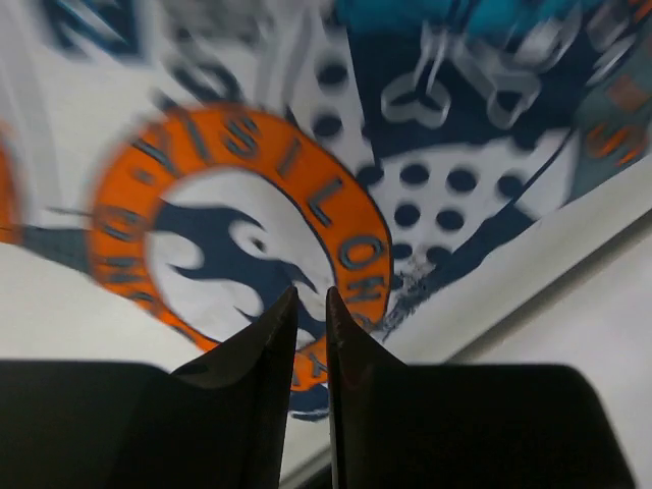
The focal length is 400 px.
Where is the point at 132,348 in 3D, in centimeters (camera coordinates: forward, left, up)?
(25.2, 12.5, -6.6)

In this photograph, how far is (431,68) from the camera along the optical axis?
186 mm

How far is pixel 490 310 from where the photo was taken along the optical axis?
0.947 feet

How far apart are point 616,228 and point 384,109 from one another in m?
0.190

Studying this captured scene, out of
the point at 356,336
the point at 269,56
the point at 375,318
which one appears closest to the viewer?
the point at 356,336

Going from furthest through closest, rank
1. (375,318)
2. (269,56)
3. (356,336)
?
(375,318)
(269,56)
(356,336)

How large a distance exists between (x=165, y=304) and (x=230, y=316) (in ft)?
0.130

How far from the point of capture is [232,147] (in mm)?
193

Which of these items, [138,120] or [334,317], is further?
[138,120]

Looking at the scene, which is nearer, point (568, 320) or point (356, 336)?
point (356, 336)

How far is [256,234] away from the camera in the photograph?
22.3 centimetres

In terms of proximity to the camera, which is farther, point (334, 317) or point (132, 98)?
point (132, 98)

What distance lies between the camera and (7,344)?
0.771 feet

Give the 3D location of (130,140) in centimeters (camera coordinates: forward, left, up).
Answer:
(18.3, 9.2, 5.0)

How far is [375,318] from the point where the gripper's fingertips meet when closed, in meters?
0.132

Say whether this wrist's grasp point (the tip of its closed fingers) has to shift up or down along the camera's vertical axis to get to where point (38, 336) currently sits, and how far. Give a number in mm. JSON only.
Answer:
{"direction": "down", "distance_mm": 38}

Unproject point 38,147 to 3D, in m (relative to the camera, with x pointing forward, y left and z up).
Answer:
(0.179, 0.133, 0.045)

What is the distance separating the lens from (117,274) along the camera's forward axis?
222 millimetres

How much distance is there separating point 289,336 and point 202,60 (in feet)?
0.413

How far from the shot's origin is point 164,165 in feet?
0.632

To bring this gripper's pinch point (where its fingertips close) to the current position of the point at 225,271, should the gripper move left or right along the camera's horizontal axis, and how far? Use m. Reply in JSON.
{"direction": "left", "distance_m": 0.054}

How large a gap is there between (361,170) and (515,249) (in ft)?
0.410

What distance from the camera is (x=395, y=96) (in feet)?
0.628

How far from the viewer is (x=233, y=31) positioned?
0.165 metres

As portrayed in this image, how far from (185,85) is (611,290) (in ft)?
1.049

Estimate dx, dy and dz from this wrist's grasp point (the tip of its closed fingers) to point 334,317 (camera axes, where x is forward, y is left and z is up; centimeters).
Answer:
(-3.9, -0.8, -0.3)

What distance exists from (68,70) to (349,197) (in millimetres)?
140
